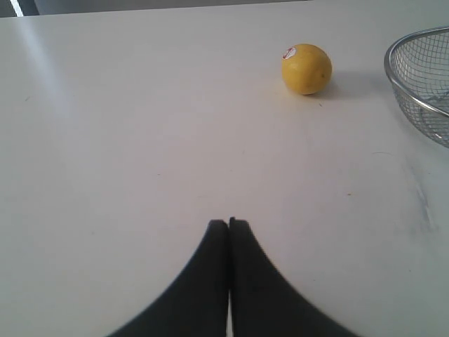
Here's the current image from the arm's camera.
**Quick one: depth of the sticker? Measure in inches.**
15.7 in

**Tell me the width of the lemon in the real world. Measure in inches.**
2.2 in

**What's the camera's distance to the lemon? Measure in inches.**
15.0 in

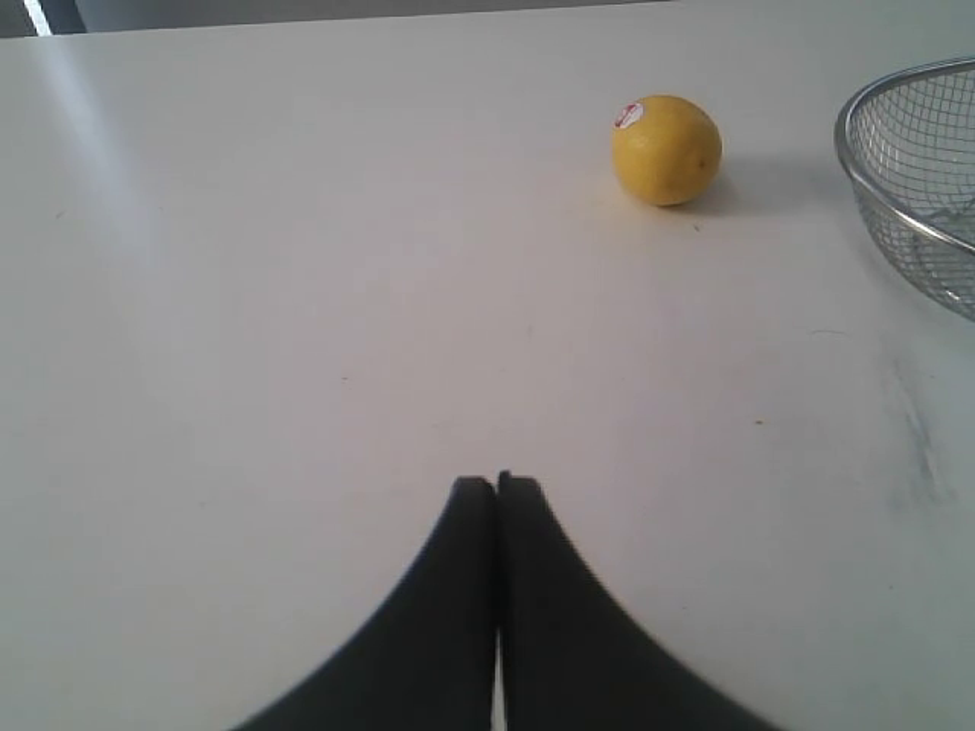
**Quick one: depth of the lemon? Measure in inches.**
15.0 in

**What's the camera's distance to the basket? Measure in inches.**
15.7 in

